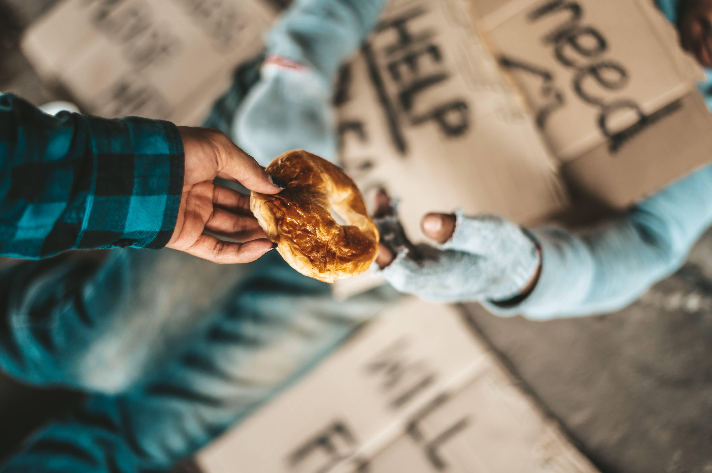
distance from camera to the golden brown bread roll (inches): 13.0
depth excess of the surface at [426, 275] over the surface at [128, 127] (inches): 3.7
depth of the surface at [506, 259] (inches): 16.5
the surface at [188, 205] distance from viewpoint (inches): 13.6
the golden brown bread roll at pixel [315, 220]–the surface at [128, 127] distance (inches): 5.9
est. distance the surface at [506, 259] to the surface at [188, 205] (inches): 11.6
